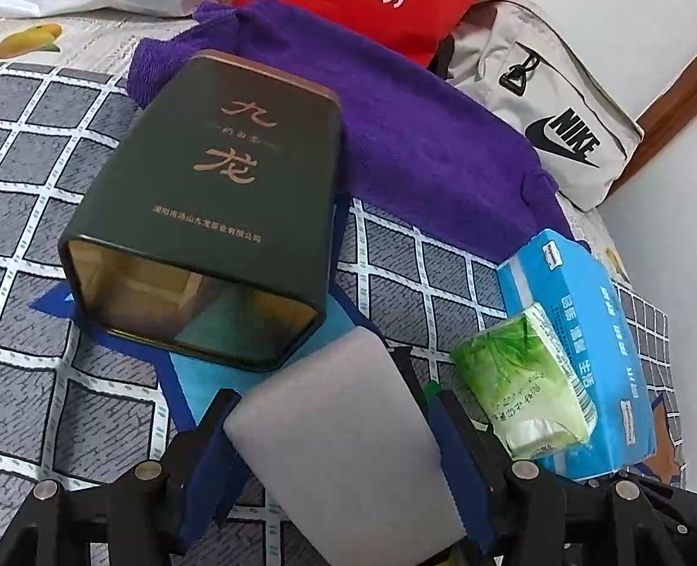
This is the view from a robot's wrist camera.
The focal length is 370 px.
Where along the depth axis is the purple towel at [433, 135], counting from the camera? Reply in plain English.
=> The purple towel at [433, 135] lies at roughly 32.5 centimetres from the camera.
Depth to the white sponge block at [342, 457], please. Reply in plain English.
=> In this image, the depth of the white sponge block at [342, 457] is roughly 9.6 centimetres.
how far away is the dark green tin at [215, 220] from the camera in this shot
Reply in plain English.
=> Seen from the camera, the dark green tin at [215, 220] lies at a depth of 9.6 centimetres.
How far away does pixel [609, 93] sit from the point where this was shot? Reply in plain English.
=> Looking through the camera, pixel [609, 93] is about 37.0 centimetres away.
